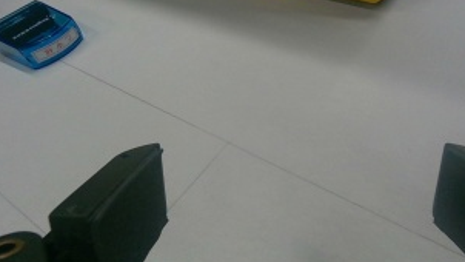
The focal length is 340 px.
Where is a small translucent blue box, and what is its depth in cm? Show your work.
Location: (36, 34)
Endpoints: (2, 53), (69, 17)
Size in pixels = √((69 - 2)² + (53 - 17)²) = 76 px
Actual size ≈ 5.7 cm
Depth = focal length · actual size / size in pixels = 340 · 5.7 / 76 = 25.5 cm
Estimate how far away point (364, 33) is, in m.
0.242
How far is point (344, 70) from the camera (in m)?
0.220
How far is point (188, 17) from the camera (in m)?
0.276
